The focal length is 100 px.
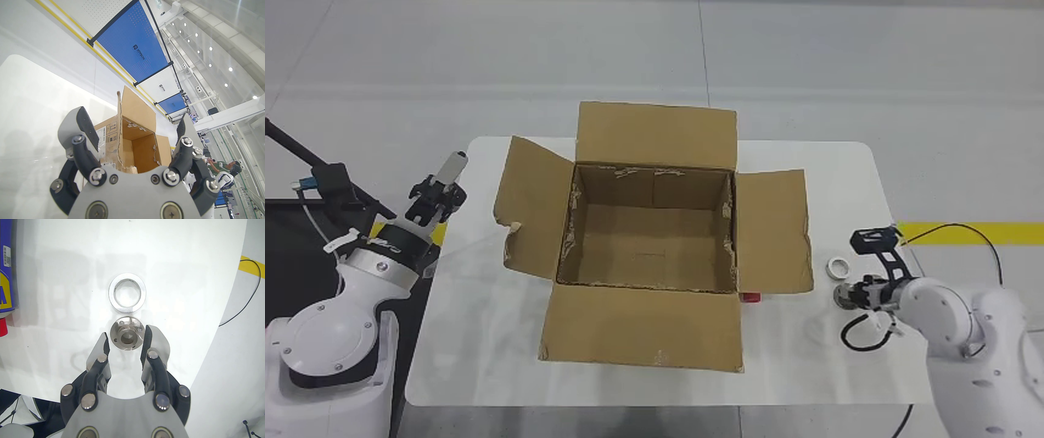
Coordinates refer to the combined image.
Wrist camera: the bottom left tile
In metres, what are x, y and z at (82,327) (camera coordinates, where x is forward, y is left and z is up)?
(0.171, 0.083, 0.006)

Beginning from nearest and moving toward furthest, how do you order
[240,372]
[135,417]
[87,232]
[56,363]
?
[135,417], [87,232], [56,363], [240,372]

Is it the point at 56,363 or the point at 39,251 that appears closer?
the point at 39,251

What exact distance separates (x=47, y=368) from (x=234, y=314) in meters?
1.174

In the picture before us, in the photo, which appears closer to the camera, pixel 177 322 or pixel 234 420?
pixel 177 322

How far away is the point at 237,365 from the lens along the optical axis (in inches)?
35.98

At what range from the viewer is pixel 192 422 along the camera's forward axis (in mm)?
1042

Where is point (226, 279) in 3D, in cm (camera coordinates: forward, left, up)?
(14.4, -14.9, 8.2)

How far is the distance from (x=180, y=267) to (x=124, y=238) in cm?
9.0

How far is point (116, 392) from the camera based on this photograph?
0.706 feet

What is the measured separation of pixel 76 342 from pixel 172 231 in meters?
0.228

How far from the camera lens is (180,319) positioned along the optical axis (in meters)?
0.167

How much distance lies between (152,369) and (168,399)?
0.021 meters

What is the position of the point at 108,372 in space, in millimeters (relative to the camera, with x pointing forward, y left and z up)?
(87, 20, -36)

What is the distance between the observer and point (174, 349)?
18.5 centimetres

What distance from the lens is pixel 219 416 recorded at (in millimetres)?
1048

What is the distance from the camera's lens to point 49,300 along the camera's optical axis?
0.511ft

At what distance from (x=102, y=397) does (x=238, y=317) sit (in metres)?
1.196

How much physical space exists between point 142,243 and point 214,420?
5.640 ft

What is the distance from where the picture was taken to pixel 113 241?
0.424 ft

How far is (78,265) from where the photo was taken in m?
0.139

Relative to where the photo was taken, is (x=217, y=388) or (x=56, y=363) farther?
(x=217, y=388)

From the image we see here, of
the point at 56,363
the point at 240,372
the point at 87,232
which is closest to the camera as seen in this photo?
the point at 87,232
